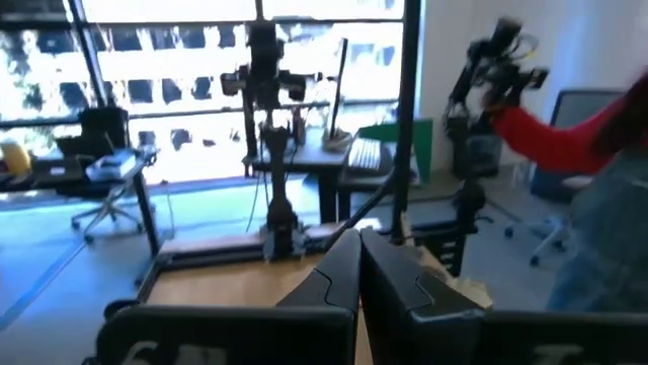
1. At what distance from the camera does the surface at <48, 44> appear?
Close to 9.4 ft.
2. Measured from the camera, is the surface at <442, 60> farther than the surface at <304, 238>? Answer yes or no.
Yes.
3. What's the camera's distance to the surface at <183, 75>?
It's 10.4 ft away.
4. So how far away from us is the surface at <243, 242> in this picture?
Its depth is about 3.5 ft.
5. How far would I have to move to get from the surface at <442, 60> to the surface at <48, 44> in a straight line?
Best guess: 11.8 ft.
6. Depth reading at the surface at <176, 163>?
Roughly 11.3 ft.
